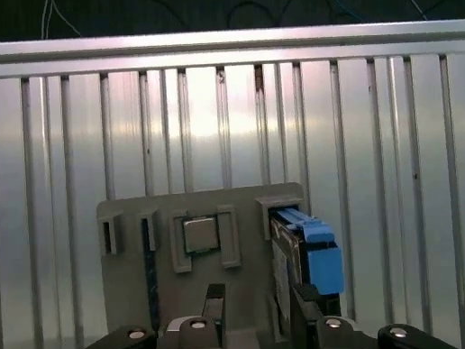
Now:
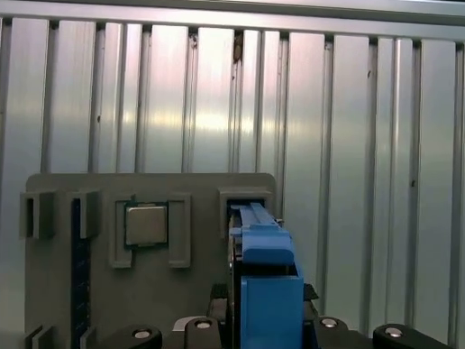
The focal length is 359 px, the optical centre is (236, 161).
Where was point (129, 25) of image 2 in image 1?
[166, 70]
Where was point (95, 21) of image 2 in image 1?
[138, 70]
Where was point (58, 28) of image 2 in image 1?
[107, 79]
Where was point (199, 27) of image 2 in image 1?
[225, 66]
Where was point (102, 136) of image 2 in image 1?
[154, 165]
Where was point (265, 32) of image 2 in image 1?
[280, 63]
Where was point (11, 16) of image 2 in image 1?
[67, 74]
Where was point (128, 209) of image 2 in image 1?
[185, 223]
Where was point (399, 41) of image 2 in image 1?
[392, 58]
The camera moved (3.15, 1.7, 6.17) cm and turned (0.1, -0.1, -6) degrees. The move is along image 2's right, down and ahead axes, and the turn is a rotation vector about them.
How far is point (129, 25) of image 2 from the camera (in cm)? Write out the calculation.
Match in image 1: (166, 70)
Lens distortion: small
Corrected for the turn = (166, 70) rotated by (-0.1, 0.1, 6) degrees = (177, 64)
Parallax in x = 177 − 129 = 48 px
Pixels from centre = 177 − 236 = -59 px
Depth = (focal length × move right − pixels from centre × move ahead) / parallax = (359 × 3.15 − (-59) × 6.17) / 48 = (1130.85 − (-364.03)) / 48 = 1494.88 / 48 = 31.1 cm
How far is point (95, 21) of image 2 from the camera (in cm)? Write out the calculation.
Match in image 1: (138, 70)
Lens distortion: small
Corrected for the turn = (138, 70) rotated by (-0.1, 0.1, 6) degrees = (149, 61)
Parallax in x = 149 − 95 = 54 px
Pixels from centre = 149 − 236 = -87 px
Depth = (focal length × move right − pixels from centre × move ahead) / parallax = (359 × 3.15 − (-87) × 6.17) / 54 = (1130.85 − (-536.79)) / 54 = 1667.64 / 54 = 30.9 cm
